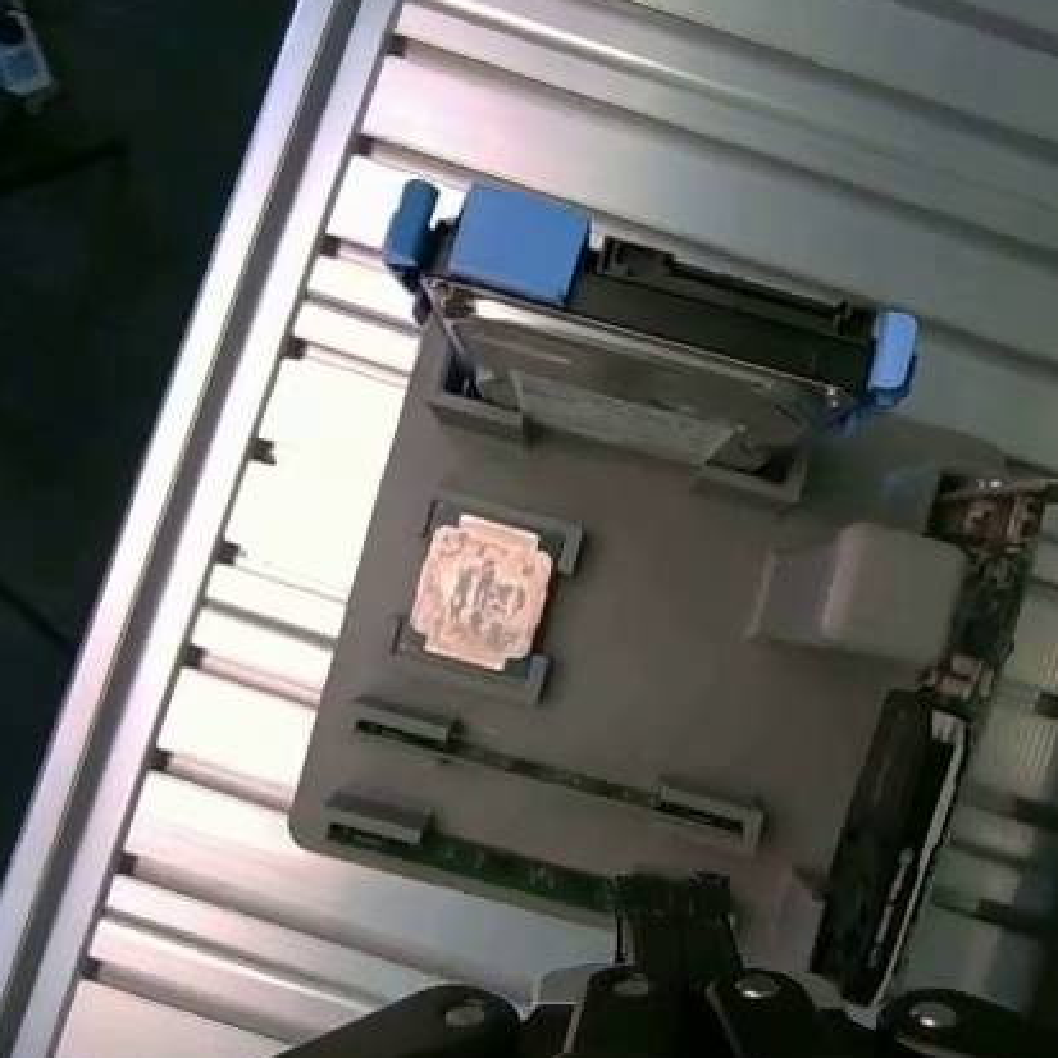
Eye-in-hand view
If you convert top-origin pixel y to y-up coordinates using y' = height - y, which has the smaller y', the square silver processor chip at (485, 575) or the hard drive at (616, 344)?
the square silver processor chip
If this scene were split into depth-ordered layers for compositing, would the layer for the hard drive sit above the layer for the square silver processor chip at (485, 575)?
yes
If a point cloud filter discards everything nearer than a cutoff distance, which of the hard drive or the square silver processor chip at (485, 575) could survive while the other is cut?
the square silver processor chip
